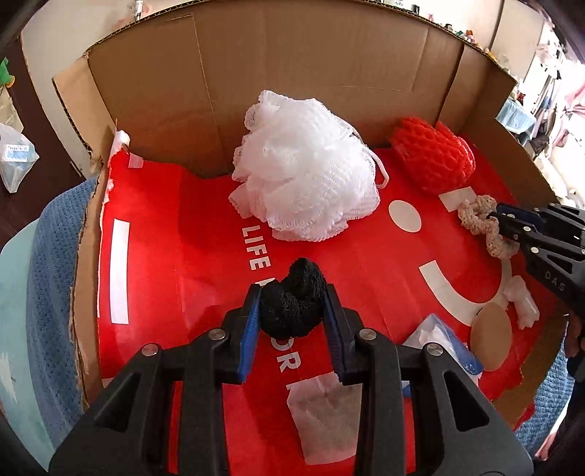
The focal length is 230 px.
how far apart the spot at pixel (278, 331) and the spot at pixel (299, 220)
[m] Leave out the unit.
0.057

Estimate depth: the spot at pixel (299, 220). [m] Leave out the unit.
0.119

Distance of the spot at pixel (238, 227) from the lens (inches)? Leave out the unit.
6.0

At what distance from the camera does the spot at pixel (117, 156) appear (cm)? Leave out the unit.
10.4

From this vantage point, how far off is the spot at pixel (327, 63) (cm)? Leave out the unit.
11.5

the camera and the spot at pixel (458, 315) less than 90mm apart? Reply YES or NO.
NO

